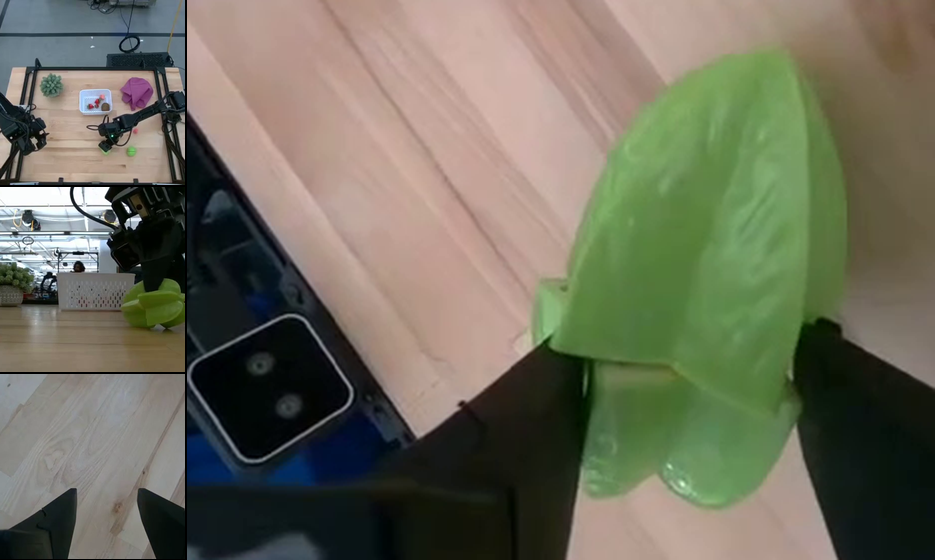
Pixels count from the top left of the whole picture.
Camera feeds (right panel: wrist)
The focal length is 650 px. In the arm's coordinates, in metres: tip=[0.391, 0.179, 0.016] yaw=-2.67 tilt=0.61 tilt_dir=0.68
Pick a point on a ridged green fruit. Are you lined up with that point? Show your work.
Ridged green fruit: pixel (707, 269)
Spot straight below the gripper: (687, 352)
Offset right in the image ≈ 0.005 m
Offset up in the image ≈ 0.021 m
Image right, in the arm's axes = (cos(yaw), sin(yaw)) = (cos(-2.67), sin(-2.67)) = (-0.891, -0.454)
Image up, in the arm's axes = (-sin(yaw), cos(yaw)) = (0.454, -0.891)
Move = offset right × image right + offset up × image up = 0.005 × (-0.891, -0.454) + 0.021 × (0.454, -0.891) = (0.005, -0.021) m
New position = tip + move = (0.391, 0.179) + (0.005, -0.021) = (0.396, 0.158) m
Distance to move = √(0.005² + (-0.021)²) = 0.022 m
Lined up (within 0.02 m)? 0.022 ≥ 0.02, so no
